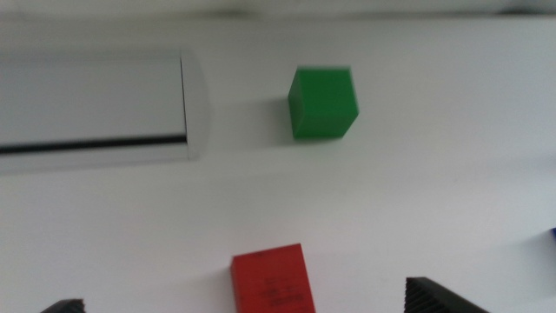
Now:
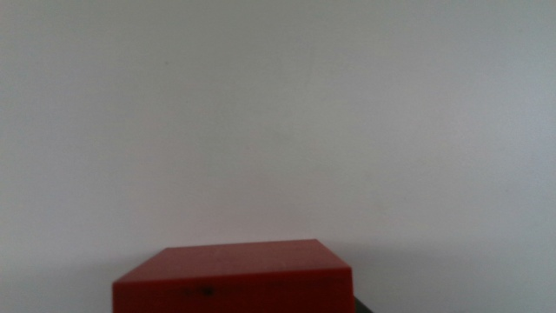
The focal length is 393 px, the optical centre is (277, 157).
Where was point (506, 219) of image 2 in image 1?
[466, 283]
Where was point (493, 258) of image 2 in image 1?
[466, 297]
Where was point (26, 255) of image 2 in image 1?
out of view
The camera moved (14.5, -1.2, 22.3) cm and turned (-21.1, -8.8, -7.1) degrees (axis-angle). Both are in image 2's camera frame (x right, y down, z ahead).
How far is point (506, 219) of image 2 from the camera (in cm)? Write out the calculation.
Match in image 1: (466, 283)
Lens distortion: small
Without the rotation = (466, 283) rotated by (21.1, 8.8, 7.1) degrees = (524, 165)
Shift in y = 165 - 219 = -54 px
Pixels from centre = 165 - 157 = 8 px
Depth = (focal length * move down - pixels from centre * move ahead) / shift = (393 * (-1.2) - 8 * 22.3) / (-54) = (-471.6 - 178.4) / (-54) = -650 / (-54) = 12.0 cm
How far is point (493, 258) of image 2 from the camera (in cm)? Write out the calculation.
Match in image 1: (466, 297)
Lens distortion: small
Without the rotation = (466, 297) rotated by (21.1, 8.8, 7.1) degrees = (519, 178)
Shift in y = 178 - 258 = -80 px
Pixels from centre = 178 - 157 = 21 px
Depth = (focal length * move down - pixels from centre * move ahead) / shift = (393 * (-1.2) - 21 * 22.3) / (-80) = (-471.6 - 468.3) / (-80) = -939.9 / (-80) = 11.7 cm
